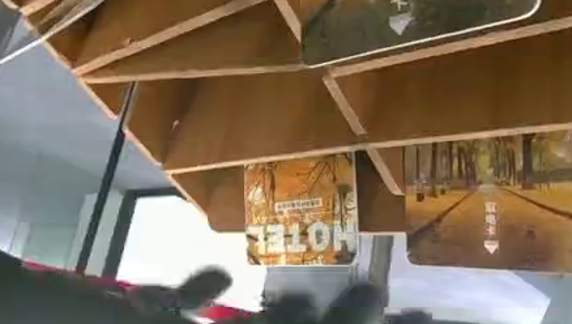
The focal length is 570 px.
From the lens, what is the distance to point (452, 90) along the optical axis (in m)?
0.147

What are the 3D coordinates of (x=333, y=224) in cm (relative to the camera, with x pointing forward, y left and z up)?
(18.8, -1.6, -2.1)

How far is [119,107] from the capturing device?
8.40 inches

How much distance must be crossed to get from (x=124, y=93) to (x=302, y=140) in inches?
3.13

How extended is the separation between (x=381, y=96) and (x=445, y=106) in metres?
0.021

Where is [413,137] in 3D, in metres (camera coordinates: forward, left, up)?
(0.148, -0.033, 0.006)

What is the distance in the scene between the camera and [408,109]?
153mm

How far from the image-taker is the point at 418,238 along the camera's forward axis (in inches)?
6.61

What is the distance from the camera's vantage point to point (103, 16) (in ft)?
0.658

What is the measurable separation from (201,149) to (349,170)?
5.7cm

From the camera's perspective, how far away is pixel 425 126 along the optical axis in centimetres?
14.7

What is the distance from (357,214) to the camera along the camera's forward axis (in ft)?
0.601

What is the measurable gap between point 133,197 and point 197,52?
3549mm

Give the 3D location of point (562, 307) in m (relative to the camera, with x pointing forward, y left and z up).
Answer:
(3.122, -1.566, -0.826)

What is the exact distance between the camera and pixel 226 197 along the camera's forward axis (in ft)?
0.757

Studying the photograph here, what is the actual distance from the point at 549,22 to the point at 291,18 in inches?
2.32

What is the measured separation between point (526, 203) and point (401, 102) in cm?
4.3

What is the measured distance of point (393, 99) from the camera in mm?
158
